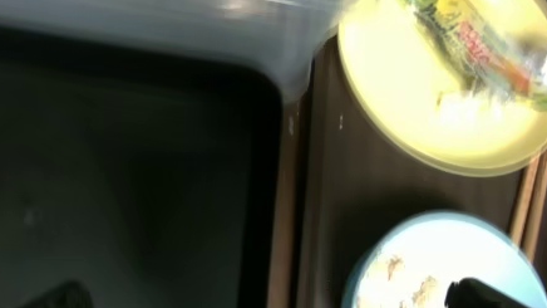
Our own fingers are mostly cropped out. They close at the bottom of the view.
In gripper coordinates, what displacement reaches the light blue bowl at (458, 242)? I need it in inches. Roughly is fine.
5 right, 4 down, 6 forward

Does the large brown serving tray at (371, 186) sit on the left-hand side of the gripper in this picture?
no

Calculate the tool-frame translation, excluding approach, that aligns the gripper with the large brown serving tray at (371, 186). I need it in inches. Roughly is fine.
3 right, 3 down

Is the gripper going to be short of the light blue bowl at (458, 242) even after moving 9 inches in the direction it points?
no

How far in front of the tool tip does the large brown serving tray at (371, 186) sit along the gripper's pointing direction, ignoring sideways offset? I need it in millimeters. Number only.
167

